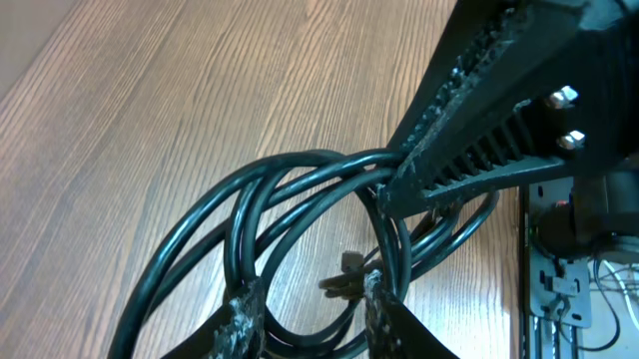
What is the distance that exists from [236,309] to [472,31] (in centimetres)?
10.1

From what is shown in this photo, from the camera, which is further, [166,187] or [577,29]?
[166,187]

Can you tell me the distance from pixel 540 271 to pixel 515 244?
4.6 cm

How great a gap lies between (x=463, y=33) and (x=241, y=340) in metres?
0.105

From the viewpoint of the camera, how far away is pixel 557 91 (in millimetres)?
87

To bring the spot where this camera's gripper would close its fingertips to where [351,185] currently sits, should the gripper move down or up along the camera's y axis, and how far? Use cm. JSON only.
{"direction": "up", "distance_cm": 3.2}

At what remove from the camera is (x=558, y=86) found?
82 millimetres

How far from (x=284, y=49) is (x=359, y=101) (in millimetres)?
152

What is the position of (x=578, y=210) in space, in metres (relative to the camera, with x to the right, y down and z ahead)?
(0.242, 0.029, 0.301)

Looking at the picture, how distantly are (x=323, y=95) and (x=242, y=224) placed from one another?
16.20 inches

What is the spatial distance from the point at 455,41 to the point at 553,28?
30 mm

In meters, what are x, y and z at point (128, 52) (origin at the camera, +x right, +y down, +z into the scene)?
(-0.301, -0.200, 0.504)

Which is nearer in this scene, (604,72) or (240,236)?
(604,72)

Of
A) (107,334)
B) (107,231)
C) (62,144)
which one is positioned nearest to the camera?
(107,334)

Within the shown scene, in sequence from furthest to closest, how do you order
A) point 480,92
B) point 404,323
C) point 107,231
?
point 107,231 → point 480,92 → point 404,323

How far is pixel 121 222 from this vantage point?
404 mm

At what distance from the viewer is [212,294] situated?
37.9 centimetres

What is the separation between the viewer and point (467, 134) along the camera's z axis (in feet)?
0.314

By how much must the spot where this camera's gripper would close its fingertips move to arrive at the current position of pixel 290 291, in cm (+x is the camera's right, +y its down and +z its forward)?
(-3.5, 9.9, 28.9)

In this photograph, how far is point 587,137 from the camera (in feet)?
0.315

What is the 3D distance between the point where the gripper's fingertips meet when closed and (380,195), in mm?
44

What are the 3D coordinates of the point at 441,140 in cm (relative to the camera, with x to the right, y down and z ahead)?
(3.7, -1.2, 9.9)

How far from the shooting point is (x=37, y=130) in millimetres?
446

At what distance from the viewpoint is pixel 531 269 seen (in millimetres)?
378

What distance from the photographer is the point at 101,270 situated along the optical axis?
0.382m

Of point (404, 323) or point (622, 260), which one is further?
point (622, 260)

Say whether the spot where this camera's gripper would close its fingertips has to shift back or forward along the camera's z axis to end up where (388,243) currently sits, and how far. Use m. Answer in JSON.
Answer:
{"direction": "forward", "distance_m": 0.033}
